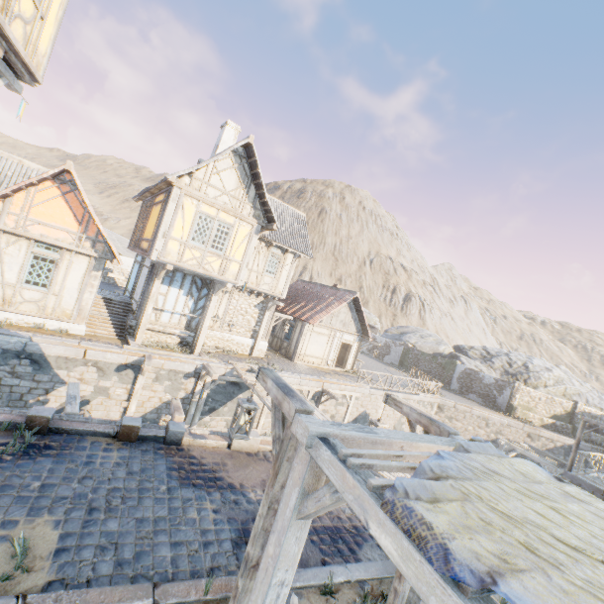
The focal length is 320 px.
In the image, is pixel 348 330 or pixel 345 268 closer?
pixel 348 330

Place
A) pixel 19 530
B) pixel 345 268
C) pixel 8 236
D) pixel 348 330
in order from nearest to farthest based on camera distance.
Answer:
pixel 19 530
pixel 8 236
pixel 348 330
pixel 345 268

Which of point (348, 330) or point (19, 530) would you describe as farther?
point (348, 330)

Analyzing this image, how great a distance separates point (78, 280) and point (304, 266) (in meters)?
60.5

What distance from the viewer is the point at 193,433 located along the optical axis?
26.4ft

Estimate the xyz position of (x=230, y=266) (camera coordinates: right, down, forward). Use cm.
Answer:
(-330, -163, 1441)

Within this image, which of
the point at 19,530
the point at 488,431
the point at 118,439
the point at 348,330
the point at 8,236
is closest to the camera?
the point at 19,530

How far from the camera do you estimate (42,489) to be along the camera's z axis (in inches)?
201

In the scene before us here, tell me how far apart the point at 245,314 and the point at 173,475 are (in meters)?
13.2

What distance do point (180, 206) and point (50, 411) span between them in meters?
8.75

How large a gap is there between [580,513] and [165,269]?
45.1 ft

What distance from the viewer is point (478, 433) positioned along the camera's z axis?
26.9 metres

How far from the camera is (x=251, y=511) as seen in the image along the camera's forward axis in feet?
20.4

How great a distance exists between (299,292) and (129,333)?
47.4 ft

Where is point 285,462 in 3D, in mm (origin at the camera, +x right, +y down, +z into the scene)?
(-196, 1877, 3742)

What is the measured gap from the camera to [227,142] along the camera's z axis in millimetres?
17323

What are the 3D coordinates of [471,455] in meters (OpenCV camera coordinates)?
(1.89, 1.71, 3.60)

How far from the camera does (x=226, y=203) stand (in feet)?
44.8

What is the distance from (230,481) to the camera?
690 centimetres

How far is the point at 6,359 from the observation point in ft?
34.7

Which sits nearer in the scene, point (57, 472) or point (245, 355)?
point (57, 472)

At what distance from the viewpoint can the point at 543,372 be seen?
37508 millimetres

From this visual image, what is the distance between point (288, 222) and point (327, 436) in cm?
1849
